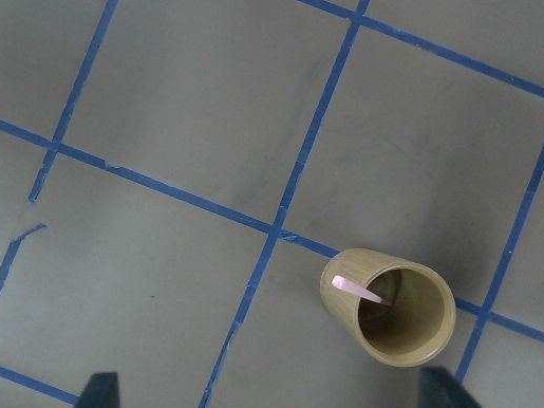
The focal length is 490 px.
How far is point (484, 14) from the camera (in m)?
0.515
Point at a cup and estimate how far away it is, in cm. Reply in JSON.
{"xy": [404, 334], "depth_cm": 43.8}
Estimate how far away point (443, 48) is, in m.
0.514
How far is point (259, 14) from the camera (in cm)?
51.2
